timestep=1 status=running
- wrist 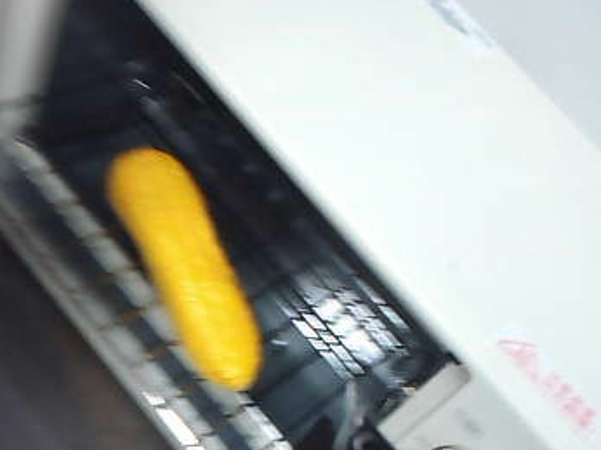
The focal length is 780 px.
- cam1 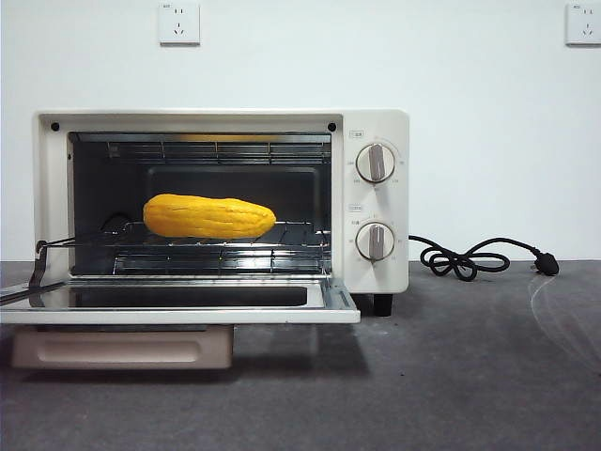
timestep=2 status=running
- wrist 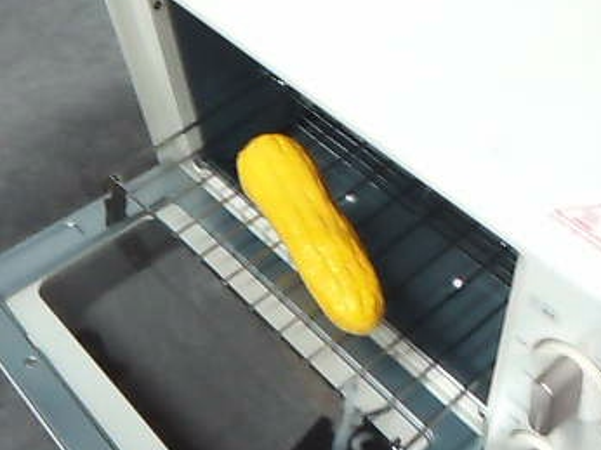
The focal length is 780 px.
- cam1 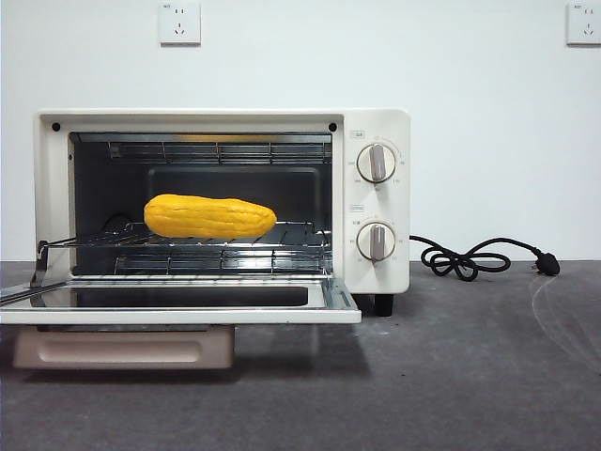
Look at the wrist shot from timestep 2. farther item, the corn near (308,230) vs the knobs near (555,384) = corn
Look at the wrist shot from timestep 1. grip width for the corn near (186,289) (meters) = 0.037
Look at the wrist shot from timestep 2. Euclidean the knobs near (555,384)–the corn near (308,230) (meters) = 0.163
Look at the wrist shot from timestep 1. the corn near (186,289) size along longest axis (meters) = 0.131
